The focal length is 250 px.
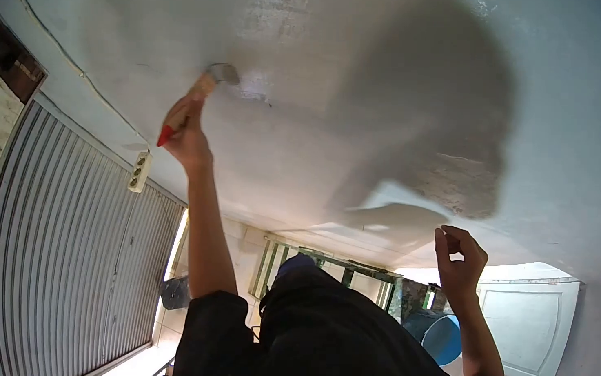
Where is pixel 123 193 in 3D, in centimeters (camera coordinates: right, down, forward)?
(-119.6, 1.1, 139.2)

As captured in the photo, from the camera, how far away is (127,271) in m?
1.55

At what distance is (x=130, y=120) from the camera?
2.199 feet

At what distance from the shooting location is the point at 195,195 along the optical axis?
38.1 centimetres

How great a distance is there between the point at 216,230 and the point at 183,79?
0.28 meters

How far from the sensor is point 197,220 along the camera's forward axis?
38.1cm

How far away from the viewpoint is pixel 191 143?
1.201ft

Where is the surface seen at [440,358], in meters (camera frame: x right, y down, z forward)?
(0.335, 0.392, 0.420)

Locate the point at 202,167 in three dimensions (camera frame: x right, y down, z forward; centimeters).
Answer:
(-15.6, -3.4, 38.2)

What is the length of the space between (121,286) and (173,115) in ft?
6.11

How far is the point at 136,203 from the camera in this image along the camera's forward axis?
5.123 feet

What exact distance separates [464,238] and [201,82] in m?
0.48

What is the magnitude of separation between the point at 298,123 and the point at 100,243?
156.4 cm

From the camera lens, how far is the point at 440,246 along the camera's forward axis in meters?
0.34

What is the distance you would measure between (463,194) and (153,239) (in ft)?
7.24

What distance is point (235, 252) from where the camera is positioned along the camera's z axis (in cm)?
231.2

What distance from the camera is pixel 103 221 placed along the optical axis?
1225mm

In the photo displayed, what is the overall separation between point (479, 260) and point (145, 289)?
244.5 cm
